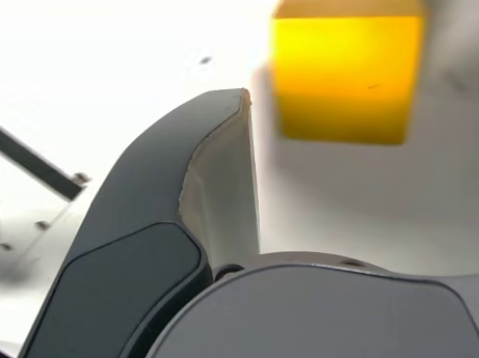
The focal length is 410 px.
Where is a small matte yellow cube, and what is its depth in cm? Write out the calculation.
Position in the image: (346, 33)
Endpoints: (273, 57), (418, 61)
Span in pixels = sqrt((418 - 273)^2 + (61 - 57)^2) = 145 px
Real span ≈ 3.8 cm
Depth = focal length * real span / span in pixels = 410 * 3.8 / 145 = 10.7 cm
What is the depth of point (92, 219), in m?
0.079
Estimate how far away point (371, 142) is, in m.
0.121
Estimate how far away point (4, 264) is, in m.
0.301
